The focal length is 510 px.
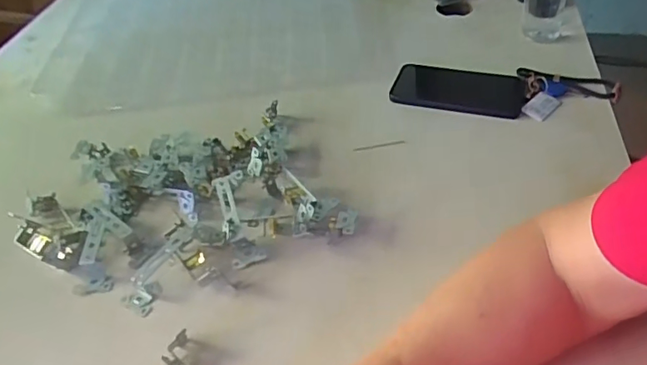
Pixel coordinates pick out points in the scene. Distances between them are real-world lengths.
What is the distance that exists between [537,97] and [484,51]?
1.185 feet

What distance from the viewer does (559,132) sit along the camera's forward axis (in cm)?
58.4

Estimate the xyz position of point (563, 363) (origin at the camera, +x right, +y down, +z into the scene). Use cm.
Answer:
(18.6, 14.1, 37.1)

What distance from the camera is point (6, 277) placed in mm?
523

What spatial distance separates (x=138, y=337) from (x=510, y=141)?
0.434m

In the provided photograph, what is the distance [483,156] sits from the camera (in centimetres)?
57.5

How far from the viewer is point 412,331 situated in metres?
0.358

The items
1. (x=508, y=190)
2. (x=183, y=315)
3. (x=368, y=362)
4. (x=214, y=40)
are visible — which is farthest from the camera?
(x=214, y=40)

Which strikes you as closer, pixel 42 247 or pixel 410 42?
pixel 42 247

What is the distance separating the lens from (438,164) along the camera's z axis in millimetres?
572

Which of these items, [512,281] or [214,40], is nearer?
[512,281]

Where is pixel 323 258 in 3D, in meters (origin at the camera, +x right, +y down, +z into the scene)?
(0.002, 0.074, 0.497)

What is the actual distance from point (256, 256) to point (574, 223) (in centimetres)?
29.3

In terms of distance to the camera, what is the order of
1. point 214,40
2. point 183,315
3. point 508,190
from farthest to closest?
point 214,40
point 508,190
point 183,315

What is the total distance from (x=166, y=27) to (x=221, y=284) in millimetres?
571

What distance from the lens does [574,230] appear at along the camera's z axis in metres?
0.358

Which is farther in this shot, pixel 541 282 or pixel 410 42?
pixel 410 42

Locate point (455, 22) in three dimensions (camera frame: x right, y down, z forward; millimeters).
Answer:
(219, -263, 830)

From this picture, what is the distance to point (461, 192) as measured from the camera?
55.5 centimetres

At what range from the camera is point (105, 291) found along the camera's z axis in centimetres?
51.2

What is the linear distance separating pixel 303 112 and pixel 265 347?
0.320 metres

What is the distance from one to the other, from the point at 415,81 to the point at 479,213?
22.3cm

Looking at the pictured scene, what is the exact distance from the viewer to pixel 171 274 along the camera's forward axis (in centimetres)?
50.7
